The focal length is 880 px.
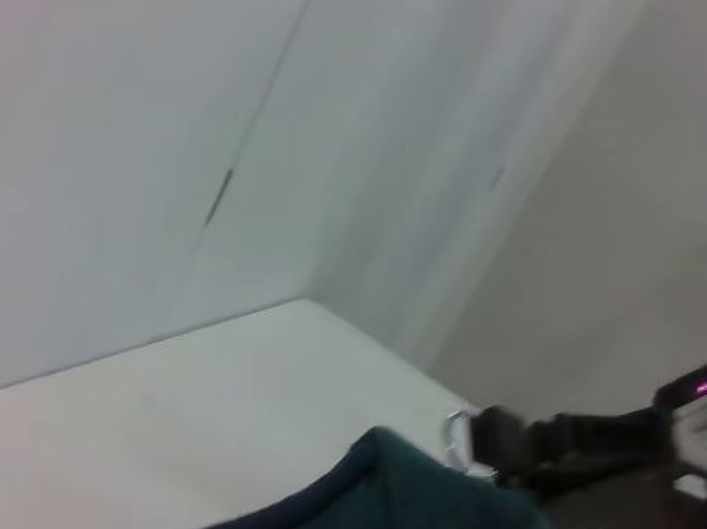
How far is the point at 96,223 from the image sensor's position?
51.3cm

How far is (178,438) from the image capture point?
576 mm

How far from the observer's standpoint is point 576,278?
5.336ft

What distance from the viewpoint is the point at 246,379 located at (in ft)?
2.255

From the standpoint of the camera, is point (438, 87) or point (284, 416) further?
point (438, 87)

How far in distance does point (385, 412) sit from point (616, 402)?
1.012 meters

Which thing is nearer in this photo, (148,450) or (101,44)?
(101,44)

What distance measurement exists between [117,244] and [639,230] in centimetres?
123.1

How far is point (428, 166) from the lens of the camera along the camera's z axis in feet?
3.268

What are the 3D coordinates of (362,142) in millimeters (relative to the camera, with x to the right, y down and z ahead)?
(8, -109, 787)

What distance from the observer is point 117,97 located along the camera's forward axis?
465 millimetres

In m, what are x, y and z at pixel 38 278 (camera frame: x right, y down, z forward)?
(-0.179, 0.008, 0.496)

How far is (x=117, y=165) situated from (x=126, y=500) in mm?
192

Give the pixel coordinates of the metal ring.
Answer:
(459, 434)

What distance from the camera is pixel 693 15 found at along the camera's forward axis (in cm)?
152.1

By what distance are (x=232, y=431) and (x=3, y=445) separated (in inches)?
6.64

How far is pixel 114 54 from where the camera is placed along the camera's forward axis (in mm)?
444

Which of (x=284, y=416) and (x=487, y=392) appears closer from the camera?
(x=284, y=416)
